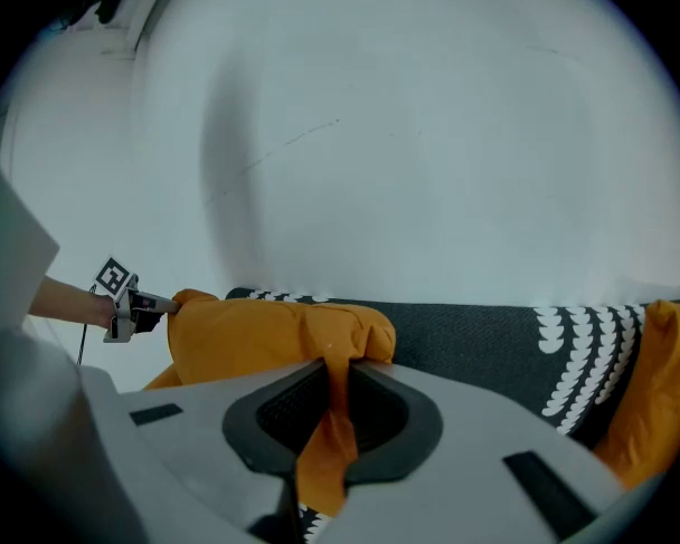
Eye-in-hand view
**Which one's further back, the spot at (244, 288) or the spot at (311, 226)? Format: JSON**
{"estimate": "spot at (244, 288)"}

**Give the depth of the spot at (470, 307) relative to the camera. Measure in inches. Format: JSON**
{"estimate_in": 8}

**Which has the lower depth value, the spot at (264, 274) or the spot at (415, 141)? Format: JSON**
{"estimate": "spot at (415, 141)"}

